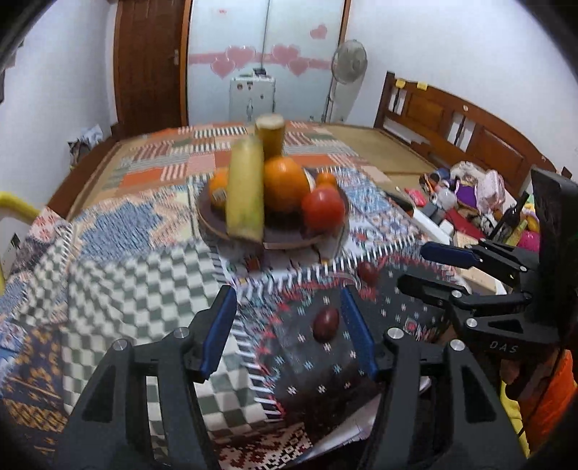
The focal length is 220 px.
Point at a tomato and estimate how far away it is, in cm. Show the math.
Position in the image: (323, 208)
Opposite edges: (319, 187), (328, 232)
Size in pixels = √((328 - 319)² + (232 - 187)²) = 46 px
True size ≈ 4.7 cm
Distance = focal length · true size / size in pixels = 220 · 4.7 / 46 = 22.5 cm
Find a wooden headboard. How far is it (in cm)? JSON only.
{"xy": [452, 119], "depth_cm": 95.6}
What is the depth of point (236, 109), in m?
1.55
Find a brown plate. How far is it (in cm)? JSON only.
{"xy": [285, 240], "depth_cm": 22.4}
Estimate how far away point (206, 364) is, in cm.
6.1
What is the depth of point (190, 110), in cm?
168.8
